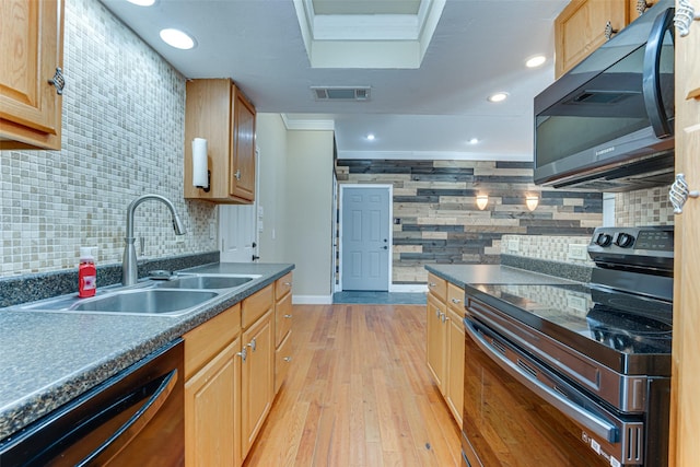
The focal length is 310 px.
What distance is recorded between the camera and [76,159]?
4.09ft

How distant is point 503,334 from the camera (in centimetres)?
110

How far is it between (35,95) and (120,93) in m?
0.80

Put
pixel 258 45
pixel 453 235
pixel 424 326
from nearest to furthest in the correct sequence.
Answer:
pixel 258 45
pixel 424 326
pixel 453 235

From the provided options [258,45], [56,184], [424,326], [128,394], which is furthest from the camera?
[424,326]

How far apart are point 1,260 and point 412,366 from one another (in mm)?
2544

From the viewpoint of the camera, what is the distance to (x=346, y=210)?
594 centimetres

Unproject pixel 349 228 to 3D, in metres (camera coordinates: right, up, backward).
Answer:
(-0.01, 0.10, -5.97)

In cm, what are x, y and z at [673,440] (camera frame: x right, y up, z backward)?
(59, -38, -57)

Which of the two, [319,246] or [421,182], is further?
[421,182]

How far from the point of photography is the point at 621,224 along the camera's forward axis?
4.94 ft

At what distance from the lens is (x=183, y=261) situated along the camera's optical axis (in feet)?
6.41

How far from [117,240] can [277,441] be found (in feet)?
4.32

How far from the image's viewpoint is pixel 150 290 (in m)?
1.39

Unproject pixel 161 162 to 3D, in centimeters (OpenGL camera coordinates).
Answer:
(-110, 41, -182)

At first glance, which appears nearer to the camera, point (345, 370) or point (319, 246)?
point (345, 370)

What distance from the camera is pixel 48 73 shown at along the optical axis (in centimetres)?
83

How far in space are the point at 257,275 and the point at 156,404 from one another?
1.12 metres

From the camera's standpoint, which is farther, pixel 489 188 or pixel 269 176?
pixel 489 188

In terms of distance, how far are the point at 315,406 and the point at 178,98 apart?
217 centimetres

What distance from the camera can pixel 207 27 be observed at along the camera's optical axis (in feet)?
5.17

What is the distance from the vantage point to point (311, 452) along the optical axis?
5.30 ft

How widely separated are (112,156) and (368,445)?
192 cm
